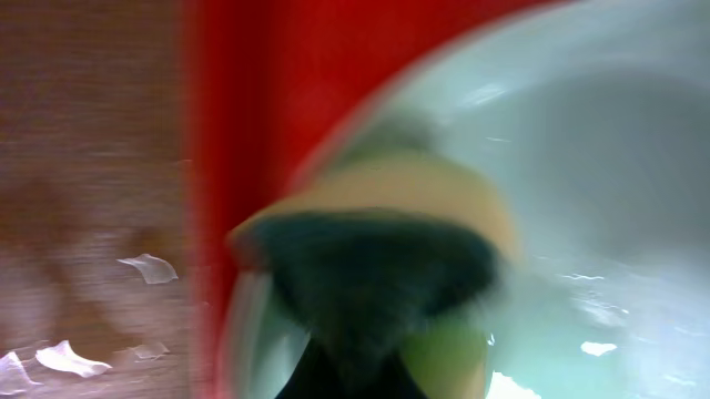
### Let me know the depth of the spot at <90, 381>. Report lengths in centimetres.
Depth: 10.6 cm.

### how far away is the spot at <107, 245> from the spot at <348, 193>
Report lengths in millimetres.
Looks like 70 mm.

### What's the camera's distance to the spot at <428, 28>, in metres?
Depth: 0.088 m.

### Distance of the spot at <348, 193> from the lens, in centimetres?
Maybe 8.8 cm.

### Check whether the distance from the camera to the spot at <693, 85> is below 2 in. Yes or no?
no

